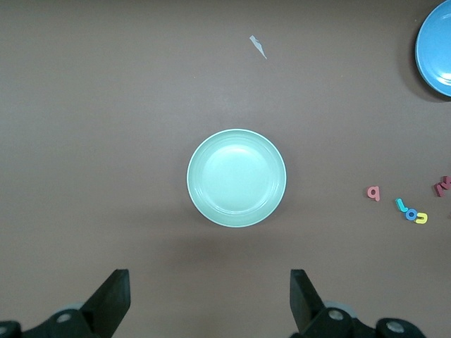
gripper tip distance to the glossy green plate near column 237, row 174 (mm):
403
